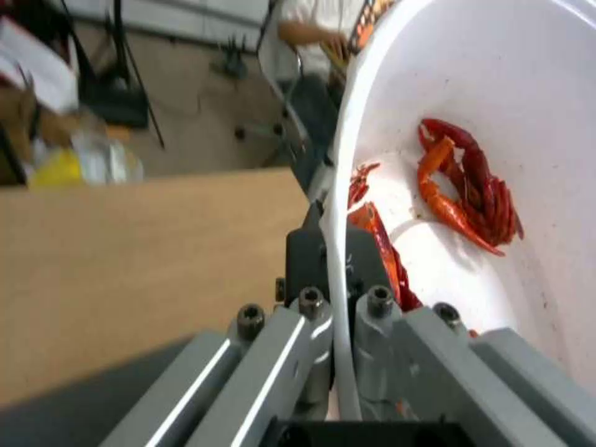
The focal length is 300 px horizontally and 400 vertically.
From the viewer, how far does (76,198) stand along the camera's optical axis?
0.499m

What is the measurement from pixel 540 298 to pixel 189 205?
21.22 inches

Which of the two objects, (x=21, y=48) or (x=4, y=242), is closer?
(x=4, y=242)

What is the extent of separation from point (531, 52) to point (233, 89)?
2.539m

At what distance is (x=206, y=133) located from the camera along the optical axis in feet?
6.712

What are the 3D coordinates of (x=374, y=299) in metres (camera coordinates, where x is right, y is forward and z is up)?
(0.024, 0.097, -0.018)

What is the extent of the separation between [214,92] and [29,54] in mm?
1208

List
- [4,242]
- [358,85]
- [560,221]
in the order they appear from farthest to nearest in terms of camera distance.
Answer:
1. [4,242]
2. [560,221]
3. [358,85]

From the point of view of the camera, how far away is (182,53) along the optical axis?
2.498 meters

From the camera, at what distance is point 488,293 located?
0.211 metres

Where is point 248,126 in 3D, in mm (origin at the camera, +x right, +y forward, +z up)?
(-366, 2221, 542)

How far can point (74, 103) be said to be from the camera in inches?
57.67

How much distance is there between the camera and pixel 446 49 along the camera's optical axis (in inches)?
6.93

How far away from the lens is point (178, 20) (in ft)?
8.088

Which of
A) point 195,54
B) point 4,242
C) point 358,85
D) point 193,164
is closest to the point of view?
point 358,85

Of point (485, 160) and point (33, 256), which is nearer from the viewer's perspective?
point (485, 160)

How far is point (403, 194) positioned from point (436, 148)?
36 millimetres

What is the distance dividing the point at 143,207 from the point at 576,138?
1.890 ft

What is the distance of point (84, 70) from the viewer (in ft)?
5.783

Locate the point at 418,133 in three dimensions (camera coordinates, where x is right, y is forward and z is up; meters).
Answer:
(0.086, 0.215, 0.049)

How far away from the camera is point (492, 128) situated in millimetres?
207

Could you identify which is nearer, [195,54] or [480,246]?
[480,246]

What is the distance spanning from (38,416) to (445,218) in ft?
1.447
